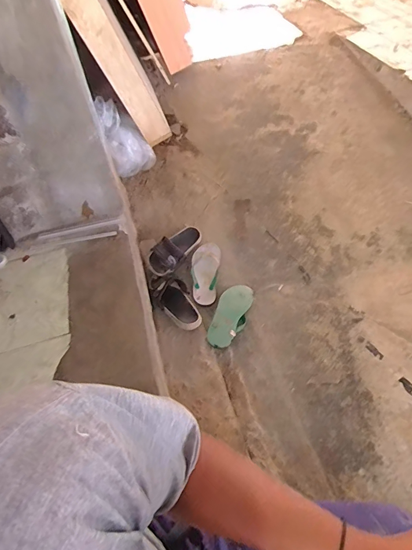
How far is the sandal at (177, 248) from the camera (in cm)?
129.4
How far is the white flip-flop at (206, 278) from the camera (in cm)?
128.4
